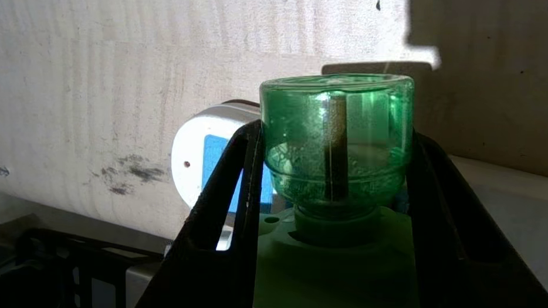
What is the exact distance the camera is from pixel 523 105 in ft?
0.447

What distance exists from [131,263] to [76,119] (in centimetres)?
40.6

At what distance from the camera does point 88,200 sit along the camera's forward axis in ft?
0.841

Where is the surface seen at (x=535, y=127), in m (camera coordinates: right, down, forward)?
(0.100, -0.010, 0.136)

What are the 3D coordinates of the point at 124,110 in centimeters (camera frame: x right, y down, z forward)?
(-8.4, -2.4, 22.1)

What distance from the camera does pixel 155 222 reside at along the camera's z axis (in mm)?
235

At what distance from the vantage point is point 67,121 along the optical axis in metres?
0.244

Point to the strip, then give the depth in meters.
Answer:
(519, 216), 0.122 meters

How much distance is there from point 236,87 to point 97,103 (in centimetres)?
9.5

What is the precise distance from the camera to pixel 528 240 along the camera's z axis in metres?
0.122

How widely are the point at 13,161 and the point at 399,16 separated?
27.4 centimetres

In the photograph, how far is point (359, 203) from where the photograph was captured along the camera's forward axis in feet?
0.303

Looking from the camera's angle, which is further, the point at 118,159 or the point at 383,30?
the point at 118,159

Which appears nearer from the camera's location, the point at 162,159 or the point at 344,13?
the point at 344,13

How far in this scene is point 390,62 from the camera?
15.2 cm

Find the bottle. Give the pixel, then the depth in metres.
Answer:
[337, 140], 0.090 metres

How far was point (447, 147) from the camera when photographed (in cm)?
15.2

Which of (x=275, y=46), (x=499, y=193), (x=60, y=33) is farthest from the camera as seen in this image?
(x=60, y=33)

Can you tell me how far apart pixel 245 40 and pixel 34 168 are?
0.188 meters
